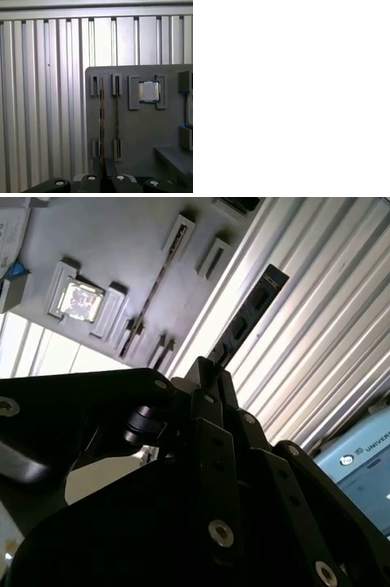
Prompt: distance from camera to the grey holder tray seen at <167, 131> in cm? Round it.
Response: 34

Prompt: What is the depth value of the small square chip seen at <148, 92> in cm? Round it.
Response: 33

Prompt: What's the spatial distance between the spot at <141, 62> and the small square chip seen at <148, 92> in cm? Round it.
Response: 5

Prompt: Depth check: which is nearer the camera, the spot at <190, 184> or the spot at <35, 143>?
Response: spot at <190, 184>

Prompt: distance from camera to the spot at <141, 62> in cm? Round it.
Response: 34

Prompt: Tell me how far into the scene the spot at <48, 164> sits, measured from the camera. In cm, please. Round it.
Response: 34

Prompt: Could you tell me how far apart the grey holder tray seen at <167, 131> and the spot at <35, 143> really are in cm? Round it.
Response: 23

